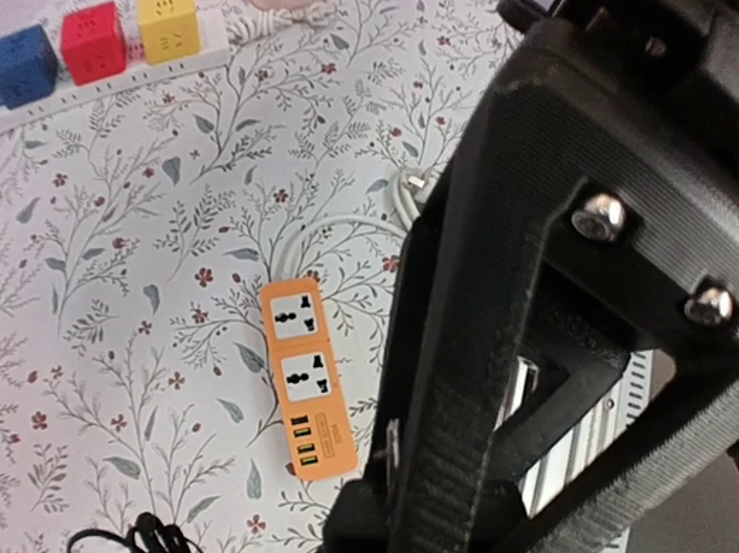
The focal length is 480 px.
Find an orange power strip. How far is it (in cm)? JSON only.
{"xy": [305, 376], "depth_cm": 36.1}
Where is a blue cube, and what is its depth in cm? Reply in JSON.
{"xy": [37, 75], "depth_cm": 33.0}
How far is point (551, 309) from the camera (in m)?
0.116
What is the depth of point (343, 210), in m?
0.443
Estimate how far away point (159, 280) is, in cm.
37.8
